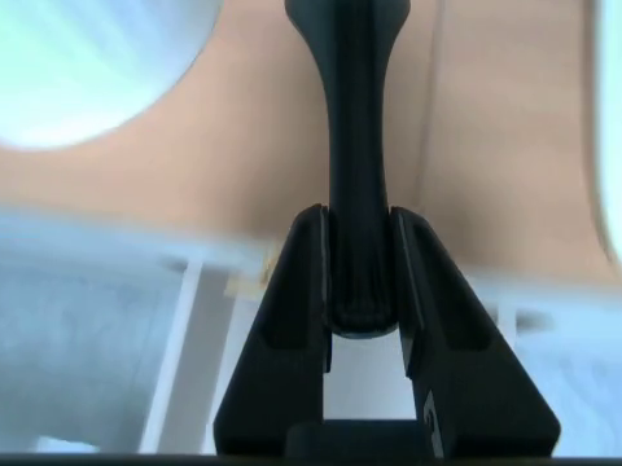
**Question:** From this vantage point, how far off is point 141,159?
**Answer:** About 8.7 in from the camera.

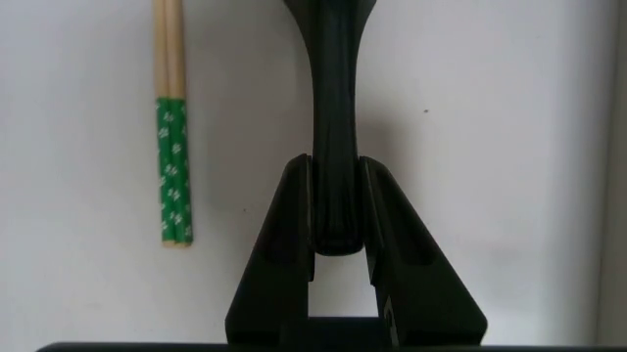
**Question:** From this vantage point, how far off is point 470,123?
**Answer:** About 6.6 in from the camera.

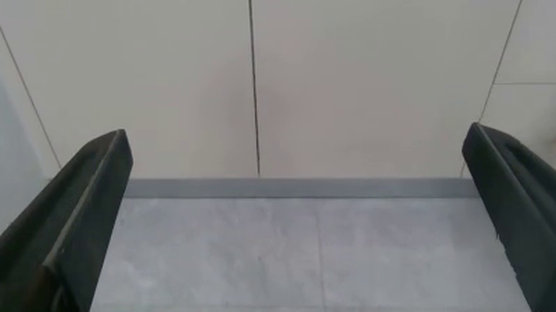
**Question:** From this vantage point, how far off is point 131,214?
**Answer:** About 39.2 in from the camera.

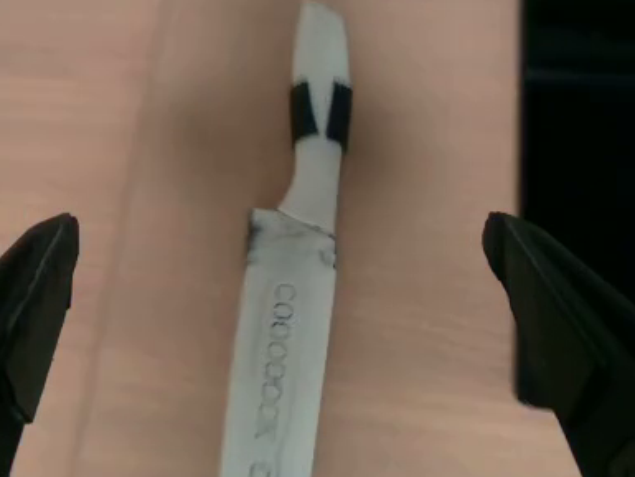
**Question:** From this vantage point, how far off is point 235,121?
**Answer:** About 10.8 in from the camera.

